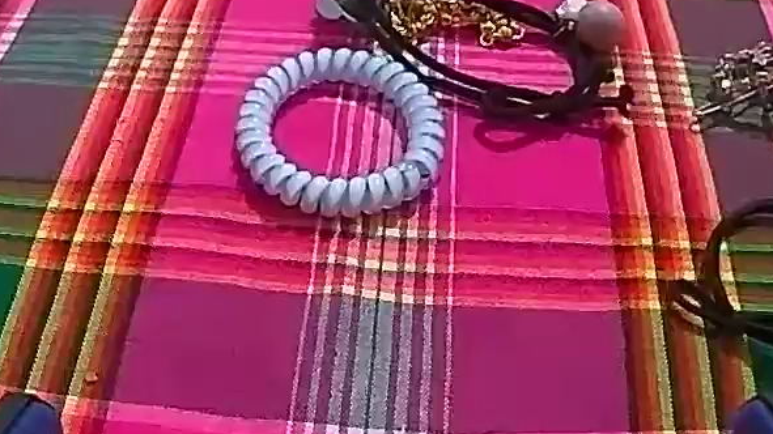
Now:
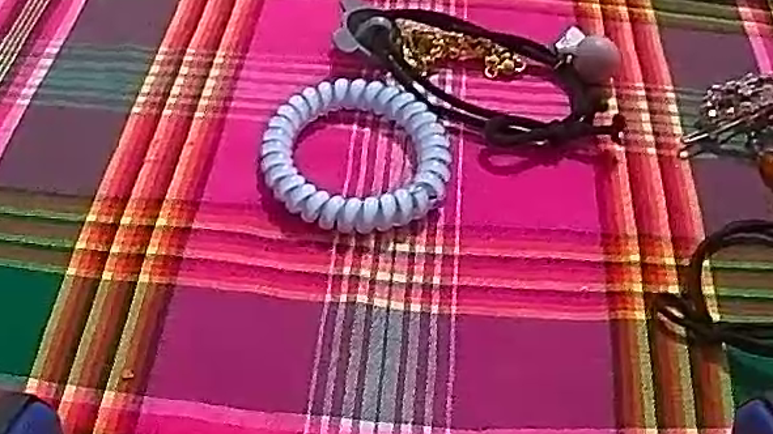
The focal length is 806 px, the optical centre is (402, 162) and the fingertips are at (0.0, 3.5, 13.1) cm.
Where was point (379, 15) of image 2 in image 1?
out of view
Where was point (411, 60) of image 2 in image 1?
[400, 28]
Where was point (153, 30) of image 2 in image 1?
[123, 0]
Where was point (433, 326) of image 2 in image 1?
[427, 319]
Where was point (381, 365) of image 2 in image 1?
[370, 364]
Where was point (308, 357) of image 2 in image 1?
[289, 356]
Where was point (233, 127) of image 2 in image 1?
[207, 102]
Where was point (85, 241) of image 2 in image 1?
[47, 229]
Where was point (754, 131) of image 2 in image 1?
[769, 103]
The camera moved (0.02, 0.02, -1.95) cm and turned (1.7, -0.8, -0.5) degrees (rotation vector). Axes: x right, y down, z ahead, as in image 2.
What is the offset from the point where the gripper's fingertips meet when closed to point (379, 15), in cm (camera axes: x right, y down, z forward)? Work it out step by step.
Match in image 1: out of view, so can't triangulate
Depth ≈ 25.5 cm
Right of the camera = (x - centre x) × depth / focal length = (379 - 402) × 25.5 / 806 = -0.7 cm
Down from the camera = (y - centre y) × depth / focal length = (15 - 162) × 25.5 / 806 = -4.7 cm
Offset = (right, down, depth) - fingertips = (-0.7, -4.7, 25.5) - (0.0, 3.5, 13.1) = (-0.7, -8.2, 12.4) cm
Between the fingers? no
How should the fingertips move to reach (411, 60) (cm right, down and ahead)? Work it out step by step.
Match in image 1: (400, 28)
Lens distortion: small
Corrected for the turn = (400, 28) rotated by (-1.7, 0.8, 0.5) degrees = (412, 52)
Shift in y = 52 - 60 = -8 px, too small to triangulate
Depth ≈ 25.4 cm
Right of the camera = (x - centre x) × depth / focal length = (411 - 402) × 25.4 / 806 = 0.3 cm
Down from the camera = (y - centre y) × depth / focal length = (60 - 162) × 25.4 / 806 = -3.2 cm
Offset = (right, down, depth) - fingertips = (0.3, -3.2, 25.4) - (0.0, 3.5, 13.1) = (0.3, -6.7, 12.3) cm
Between the fingers? no
